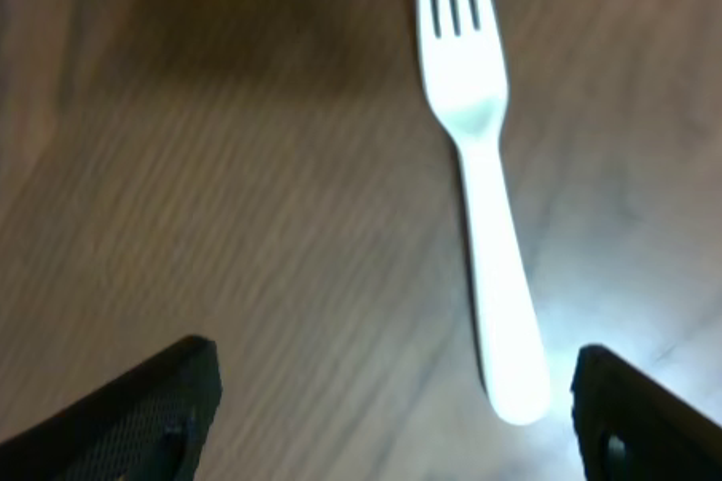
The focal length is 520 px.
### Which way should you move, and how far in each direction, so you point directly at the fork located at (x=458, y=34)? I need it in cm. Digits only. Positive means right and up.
(2.0, 4.9)

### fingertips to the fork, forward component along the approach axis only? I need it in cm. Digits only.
9.3

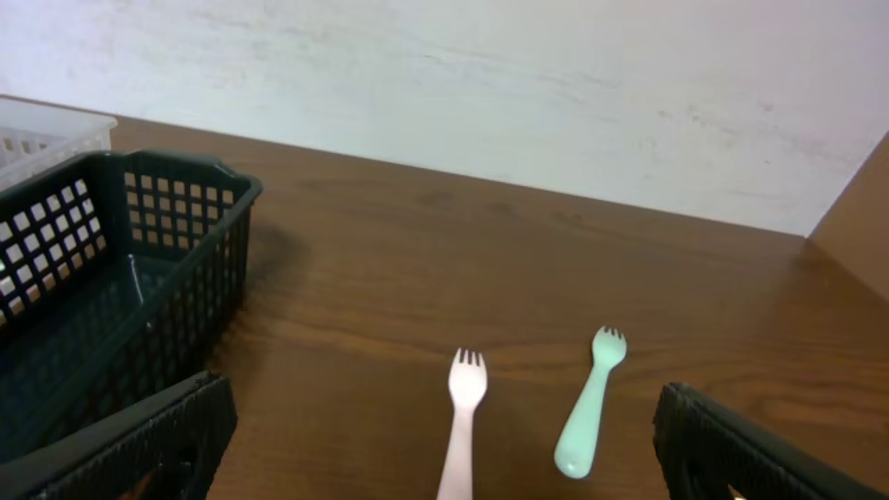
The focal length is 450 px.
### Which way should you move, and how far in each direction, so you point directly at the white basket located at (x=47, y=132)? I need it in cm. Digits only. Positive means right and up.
(-32.1, 0.6)

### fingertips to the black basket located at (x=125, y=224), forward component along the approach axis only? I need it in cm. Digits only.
24.6

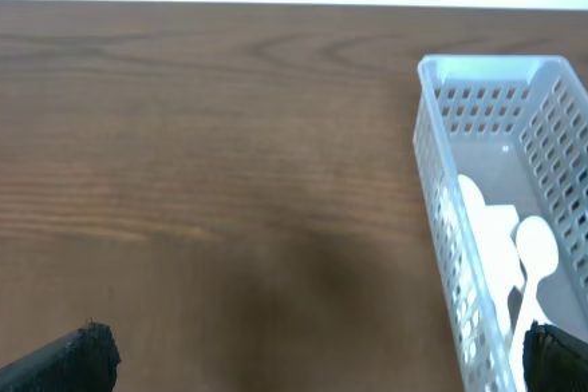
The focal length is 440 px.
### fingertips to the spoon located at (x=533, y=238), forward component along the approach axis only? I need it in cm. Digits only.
23.6

